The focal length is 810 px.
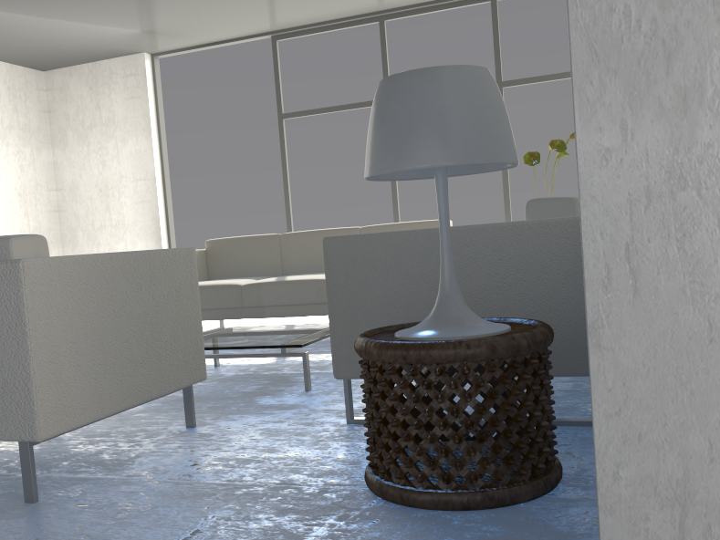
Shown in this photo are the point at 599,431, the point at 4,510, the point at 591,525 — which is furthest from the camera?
the point at 4,510

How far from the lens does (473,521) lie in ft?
5.28

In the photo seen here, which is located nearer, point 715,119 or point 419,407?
point 715,119

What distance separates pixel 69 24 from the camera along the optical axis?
6.52 meters

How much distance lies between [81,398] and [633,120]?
1.51m

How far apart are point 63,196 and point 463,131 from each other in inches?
281

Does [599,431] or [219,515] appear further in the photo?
[219,515]

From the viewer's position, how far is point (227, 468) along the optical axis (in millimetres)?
2115

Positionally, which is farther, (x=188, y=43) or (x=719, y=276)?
(x=188, y=43)

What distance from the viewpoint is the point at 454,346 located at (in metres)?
1.65

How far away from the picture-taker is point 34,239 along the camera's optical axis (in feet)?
6.65

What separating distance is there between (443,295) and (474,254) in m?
0.50

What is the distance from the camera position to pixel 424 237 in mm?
2362

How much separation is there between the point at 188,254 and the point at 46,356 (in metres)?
0.73

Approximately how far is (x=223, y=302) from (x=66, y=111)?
4.17 m

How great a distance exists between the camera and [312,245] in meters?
5.28

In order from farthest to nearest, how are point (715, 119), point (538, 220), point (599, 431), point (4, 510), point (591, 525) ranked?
1. point (538, 220)
2. point (4, 510)
3. point (591, 525)
4. point (599, 431)
5. point (715, 119)

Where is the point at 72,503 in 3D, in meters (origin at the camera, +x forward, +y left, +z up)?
(1.89, 0.69, -0.56)

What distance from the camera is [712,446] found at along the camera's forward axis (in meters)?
1.12

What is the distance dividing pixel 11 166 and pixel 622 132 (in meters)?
7.40

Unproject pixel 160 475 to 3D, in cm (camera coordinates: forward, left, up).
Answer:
(209, 52, -54)

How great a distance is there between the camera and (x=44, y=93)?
8023 millimetres

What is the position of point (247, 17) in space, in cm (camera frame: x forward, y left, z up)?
(682, 95, 212)
